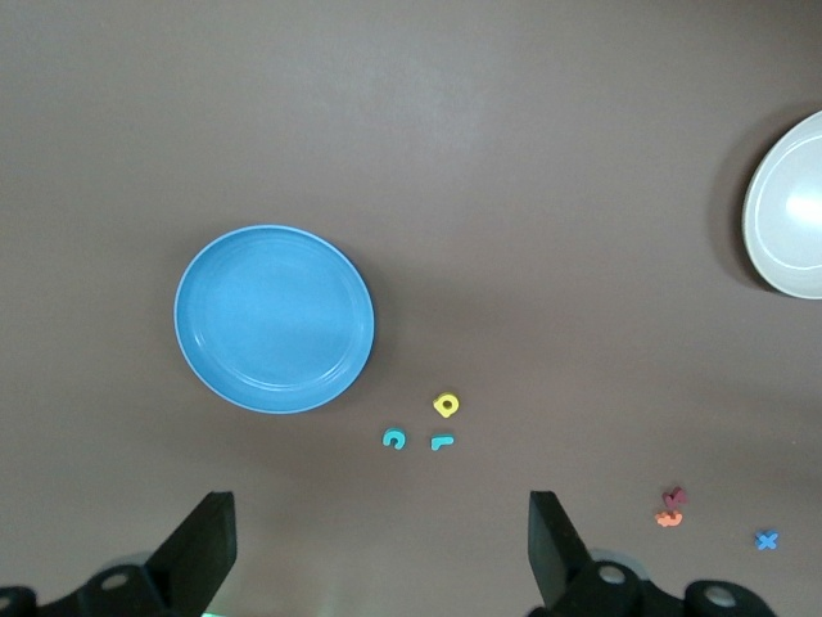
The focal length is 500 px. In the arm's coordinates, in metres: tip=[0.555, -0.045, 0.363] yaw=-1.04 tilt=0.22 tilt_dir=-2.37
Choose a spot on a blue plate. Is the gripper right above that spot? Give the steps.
Blue plate: pixel (272, 307)
Spot straight below the gripper: (384, 267)
Gap right in the picture ≈ -0.117 m
Gap up in the picture ≈ -0.037 m
Picture right, in the arm's axes = (cos(yaw), sin(yaw)) = (cos(-1.04), sin(-1.04)) = (0.506, -0.862)
Picture up, in the arm's axes = (-sin(yaw), cos(yaw)) = (0.862, 0.506)
Move = gap right × picture right + gap up × picture up = -0.117 × (0.506, -0.862) + (-0.037) × (0.862, 0.506) = (-0.091, 0.082) m
Target = tip + move = (0.555, -0.045) + (-0.091, 0.082) = (0.464, 0.037) m
Distance to move = √((-0.091)² + 0.082²) = 0.122 m
Lined up (within 0.02 m)? 0.122 ≥ 0.02, so no
